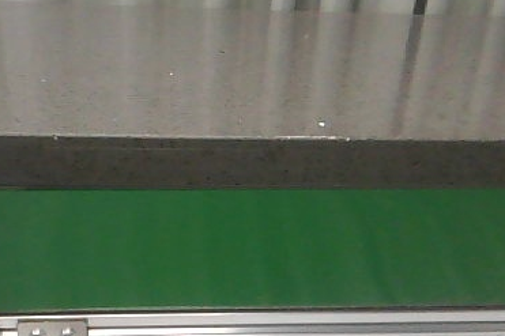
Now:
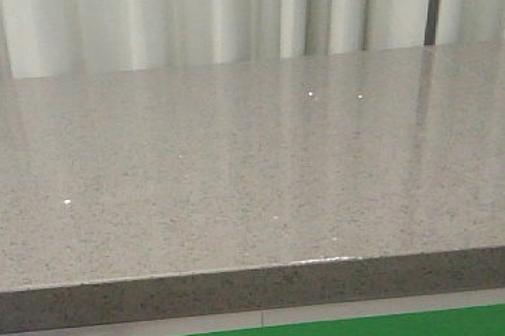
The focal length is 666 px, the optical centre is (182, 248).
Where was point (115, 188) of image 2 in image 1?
[95, 76]
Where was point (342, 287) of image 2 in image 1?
[325, 170]
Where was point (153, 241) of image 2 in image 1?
[132, 112]
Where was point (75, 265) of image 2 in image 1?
[47, 122]
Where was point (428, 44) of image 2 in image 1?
[417, 13]
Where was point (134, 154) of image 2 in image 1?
[117, 57]
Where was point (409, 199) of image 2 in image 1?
[398, 104]
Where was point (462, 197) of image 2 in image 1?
[451, 107]
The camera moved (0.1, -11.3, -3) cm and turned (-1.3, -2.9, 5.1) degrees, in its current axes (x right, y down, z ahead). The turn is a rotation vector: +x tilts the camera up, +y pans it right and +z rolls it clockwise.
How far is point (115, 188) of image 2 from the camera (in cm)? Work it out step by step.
In image 1: (95, 76)
Lens distortion: small
With the camera's turn undone = (95, 76) rotated by (1.3, 2.9, -5.1) degrees = (113, 68)
Disparity in y = 68 - 188 = -120 px
Pixels from centre = 68 - 248 = -180 px
Depth = (focal length × move down - pixels from centre × move ahead) / disparity = (666 × (-11.3) - (-180) × (-3)) / (-120) = (-7525.8 - 540) / (-120) = -8065.8 / (-120) = 67.2 cm
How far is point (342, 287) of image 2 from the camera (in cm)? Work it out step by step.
In image 1: (325, 170)
Lens distortion: small
With the camera's turn undone = (325, 170) rotated by (1.3, 2.9, -5.1) degrees = (353, 139)
Disparity in y = 139 - 287 = -148 px
Pixels from centre = 139 - 248 = -109 px
Depth = (focal length × move down - pixels from centre × move ahead) / disparity = (666 × (-11.3) - (-109) × (-3)) / (-148) = (-7525.8 - 327) / (-148) = -7852.8 / (-148) = 53.1 cm
